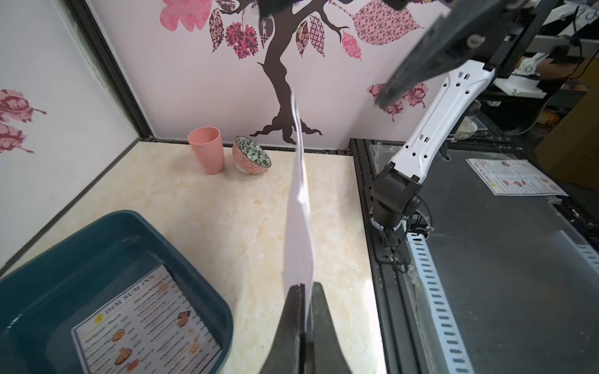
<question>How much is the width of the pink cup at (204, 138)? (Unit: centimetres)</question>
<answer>approximately 7.5cm</answer>
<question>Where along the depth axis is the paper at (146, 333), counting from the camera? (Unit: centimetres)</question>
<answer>approximately 33.5cm</answer>
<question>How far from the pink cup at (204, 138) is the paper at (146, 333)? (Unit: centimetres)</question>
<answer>approximately 41.7cm</answer>
